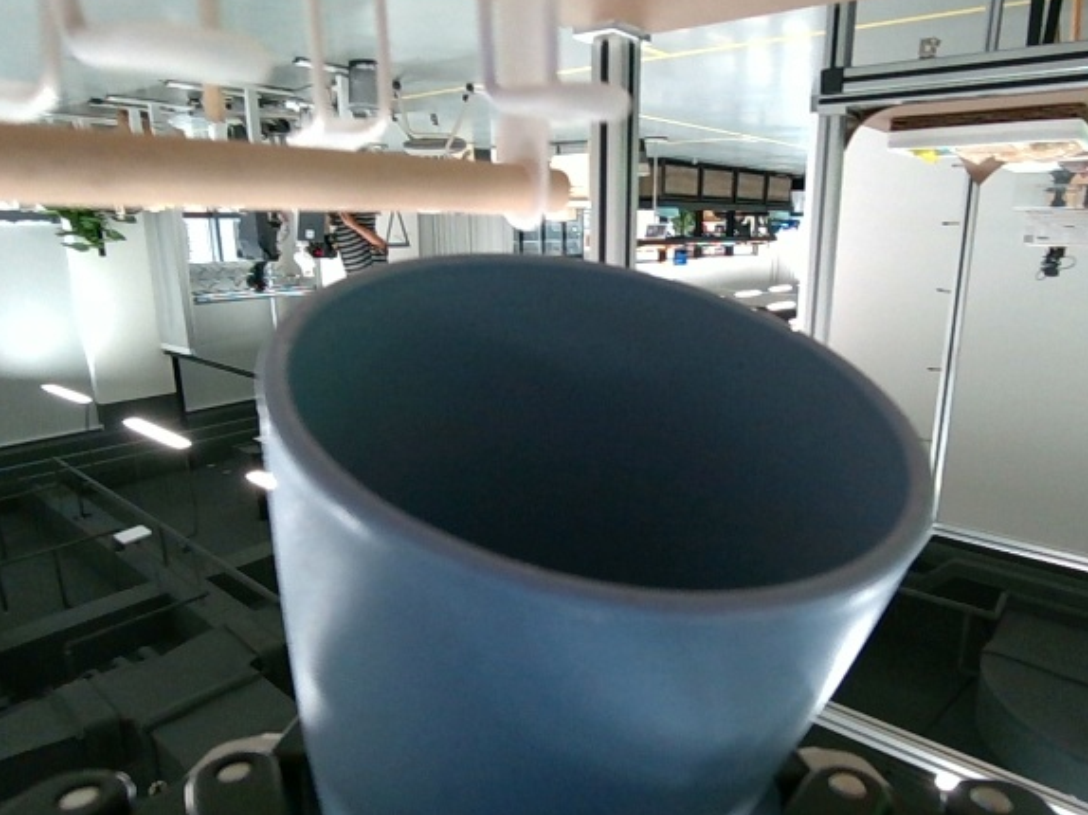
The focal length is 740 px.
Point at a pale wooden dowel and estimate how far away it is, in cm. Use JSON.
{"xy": [29, 163], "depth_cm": 12.4}
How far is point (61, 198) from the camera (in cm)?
13.0
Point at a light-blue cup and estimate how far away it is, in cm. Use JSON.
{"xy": [598, 522], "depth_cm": 13.8}
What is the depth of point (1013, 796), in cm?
10.3
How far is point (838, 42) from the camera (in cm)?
124.7
